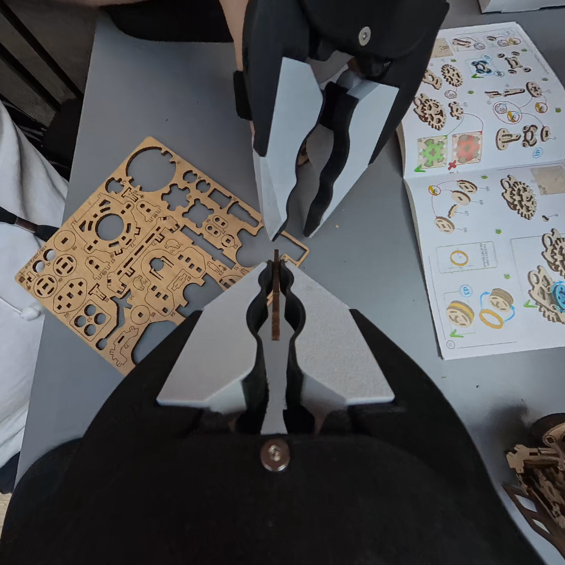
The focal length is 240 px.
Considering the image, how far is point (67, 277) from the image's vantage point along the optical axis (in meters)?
0.197

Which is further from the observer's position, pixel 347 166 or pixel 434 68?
pixel 434 68

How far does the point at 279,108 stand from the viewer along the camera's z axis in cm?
11.6

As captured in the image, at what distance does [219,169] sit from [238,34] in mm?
102

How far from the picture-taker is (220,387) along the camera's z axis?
0.219ft

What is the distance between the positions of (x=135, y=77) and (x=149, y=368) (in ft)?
0.966

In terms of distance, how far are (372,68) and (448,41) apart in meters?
0.203

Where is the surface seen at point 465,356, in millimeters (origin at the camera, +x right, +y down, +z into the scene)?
(139, 56, 187)

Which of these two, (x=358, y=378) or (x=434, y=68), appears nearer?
(x=358, y=378)

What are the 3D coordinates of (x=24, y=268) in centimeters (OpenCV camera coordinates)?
(-21.2, -1.2, 19.8)

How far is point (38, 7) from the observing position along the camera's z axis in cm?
115.1

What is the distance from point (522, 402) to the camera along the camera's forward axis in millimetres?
182

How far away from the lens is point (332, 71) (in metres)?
0.234

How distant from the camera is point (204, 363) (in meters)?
0.074

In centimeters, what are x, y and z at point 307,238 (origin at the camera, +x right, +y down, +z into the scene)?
(2.0, -3.7, 20.5)

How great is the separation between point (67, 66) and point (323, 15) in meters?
1.646

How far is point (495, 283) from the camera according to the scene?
19.6cm

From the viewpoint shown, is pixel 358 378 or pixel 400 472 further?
pixel 358 378

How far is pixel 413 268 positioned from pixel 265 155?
0.480 feet

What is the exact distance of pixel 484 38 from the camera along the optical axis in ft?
0.767

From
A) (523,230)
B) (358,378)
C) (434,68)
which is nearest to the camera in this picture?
(358,378)

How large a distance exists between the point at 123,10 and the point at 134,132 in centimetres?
11.5

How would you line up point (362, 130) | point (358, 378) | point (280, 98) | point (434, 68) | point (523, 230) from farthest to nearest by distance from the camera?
point (434, 68), point (523, 230), point (362, 130), point (280, 98), point (358, 378)
